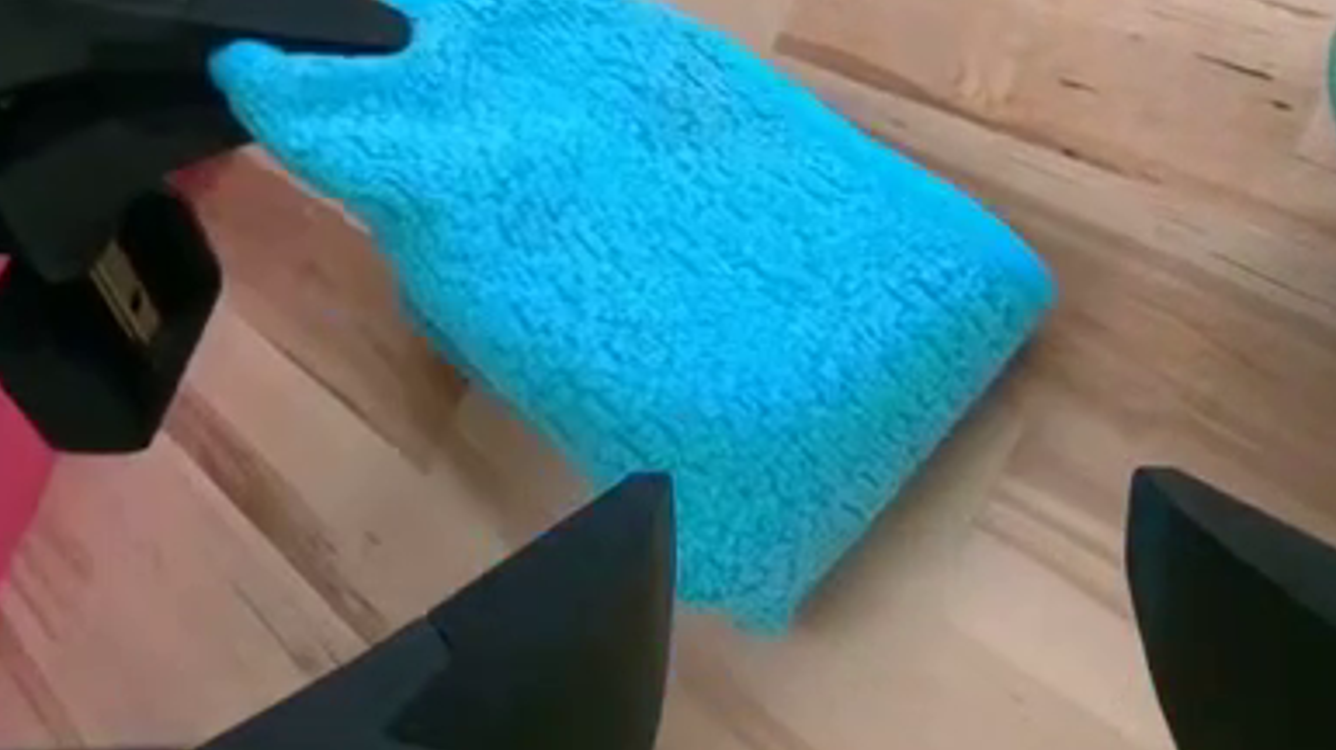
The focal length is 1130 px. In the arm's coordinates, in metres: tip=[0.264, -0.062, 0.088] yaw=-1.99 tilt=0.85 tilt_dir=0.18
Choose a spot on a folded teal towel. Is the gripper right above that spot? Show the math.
Folded teal towel: at (671, 272)
Spot straight below the gripper: (1190, 592)
Offset right in the picture: about -0.066 m
Offset up in the picture: about 0.052 m
Picture right, in the arm's axes = (cos(yaw), sin(yaw)) = (cos(-1.99), sin(-1.99)) = (-0.407, -0.913)
Picture up, in the arm's axes = (-sin(yaw), cos(yaw)) = (0.913, -0.407)
Move = offset right * picture right + offset up * picture up = -0.066 * (-0.407, -0.913) + 0.052 * (0.913, -0.407) = (0.074, 0.039) m
Goal = tip + move = (0.264, -0.062) + (0.074, 0.039) = (0.338, -0.023) m
Length of the move = sqrt(0.074^2 + 0.039^2) = 0.084 m
Lined up (within 0.02 m)? 0.084 >= 0.02, so no
